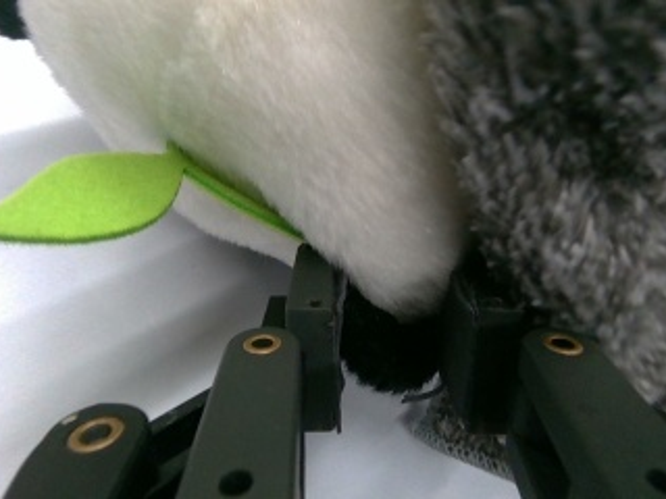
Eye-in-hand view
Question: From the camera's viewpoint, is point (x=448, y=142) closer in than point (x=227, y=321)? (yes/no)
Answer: Yes.

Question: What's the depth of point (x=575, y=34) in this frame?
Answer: Approx. 7.2 centimetres.

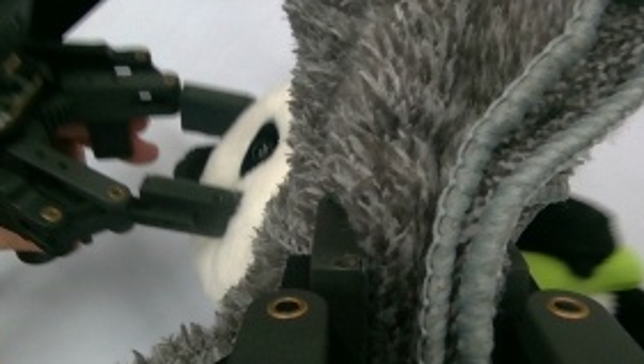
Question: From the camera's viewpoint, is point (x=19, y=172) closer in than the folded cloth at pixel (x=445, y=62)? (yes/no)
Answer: No.

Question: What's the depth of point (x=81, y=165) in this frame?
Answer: Approx. 19.9 centimetres.

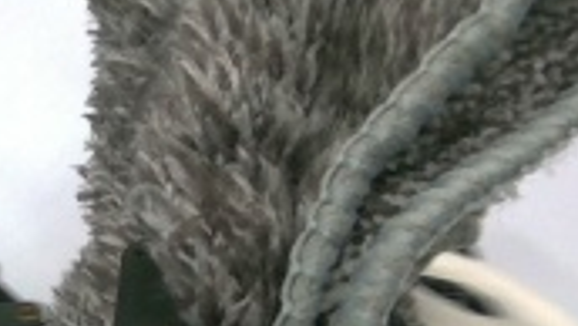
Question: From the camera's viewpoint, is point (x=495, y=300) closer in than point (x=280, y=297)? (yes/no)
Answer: No.

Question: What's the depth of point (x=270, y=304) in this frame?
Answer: Approx. 8.5 centimetres.

